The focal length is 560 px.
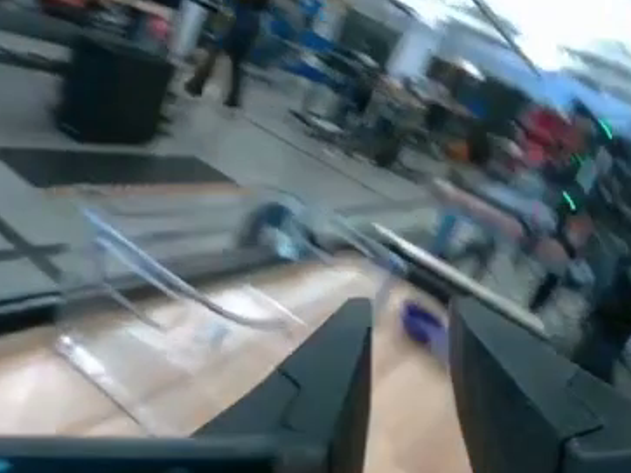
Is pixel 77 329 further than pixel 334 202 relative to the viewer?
No

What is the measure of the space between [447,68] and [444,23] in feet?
1.068

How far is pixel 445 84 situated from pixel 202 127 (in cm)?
183.5

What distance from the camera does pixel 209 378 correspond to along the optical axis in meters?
0.432

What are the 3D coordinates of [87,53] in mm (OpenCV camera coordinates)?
(-1159, -941, 2968)

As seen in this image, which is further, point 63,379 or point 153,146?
point 153,146

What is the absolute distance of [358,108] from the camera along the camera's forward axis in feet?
14.744

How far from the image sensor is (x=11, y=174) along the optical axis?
246.9 centimetres

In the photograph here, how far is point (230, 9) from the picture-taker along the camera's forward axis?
4.071 metres

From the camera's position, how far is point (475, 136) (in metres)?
4.145

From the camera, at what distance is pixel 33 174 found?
2.542m

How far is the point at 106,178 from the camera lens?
111.25 inches

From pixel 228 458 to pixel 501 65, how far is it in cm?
433.3

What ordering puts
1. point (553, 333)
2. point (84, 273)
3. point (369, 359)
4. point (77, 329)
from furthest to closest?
point (553, 333), point (77, 329), point (84, 273), point (369, 359)

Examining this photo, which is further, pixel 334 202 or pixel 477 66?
pixel 477 66

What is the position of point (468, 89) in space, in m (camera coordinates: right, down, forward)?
(1.149, -1.101, 4.115)

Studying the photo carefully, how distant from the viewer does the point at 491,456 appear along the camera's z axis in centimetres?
8.0

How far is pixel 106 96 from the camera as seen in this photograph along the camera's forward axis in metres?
3.064

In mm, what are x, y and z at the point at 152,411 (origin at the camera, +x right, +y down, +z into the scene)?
(-105, 113, 377)

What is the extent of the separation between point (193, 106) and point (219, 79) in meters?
0.312

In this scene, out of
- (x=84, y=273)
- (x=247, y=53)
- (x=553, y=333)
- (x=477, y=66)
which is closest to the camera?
(x=84, y=273)

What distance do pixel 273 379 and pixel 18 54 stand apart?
3746 mm

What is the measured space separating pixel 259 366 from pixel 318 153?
13.555ft
